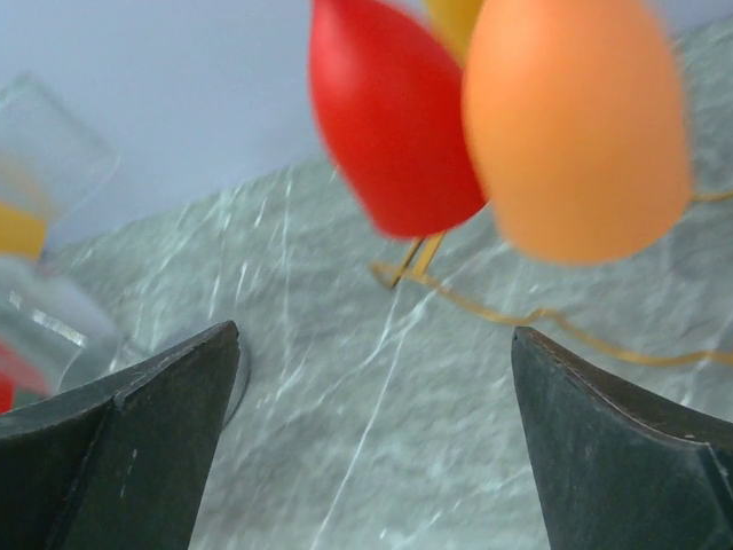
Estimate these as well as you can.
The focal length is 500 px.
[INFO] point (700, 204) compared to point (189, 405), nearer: point (189, 405)
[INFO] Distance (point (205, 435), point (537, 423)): 83 mm
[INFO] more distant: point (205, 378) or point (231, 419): point (231, 419)
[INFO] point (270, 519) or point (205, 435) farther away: point (270, 519)
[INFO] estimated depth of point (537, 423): 119 mm
